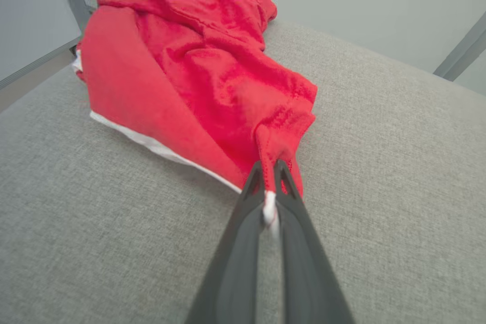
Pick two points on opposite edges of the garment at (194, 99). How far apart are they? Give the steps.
Actual span ≈ 15.6 cm
Opposite edges: (90, 99), (314, 99)
Span in the image = 314 − 90 = 224 px
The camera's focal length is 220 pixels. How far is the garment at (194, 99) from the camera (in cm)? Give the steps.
Depth = focal length × actual span / span in the image = 220 × 15.6 / 224 = 15.3 cm
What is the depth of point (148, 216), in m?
0.125
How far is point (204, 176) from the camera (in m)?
0.143
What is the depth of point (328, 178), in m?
0.156
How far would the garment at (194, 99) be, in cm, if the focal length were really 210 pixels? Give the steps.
Depth = focal length × actual span / span in the image = 210 × 15.6 / 224 = 14.6 cm
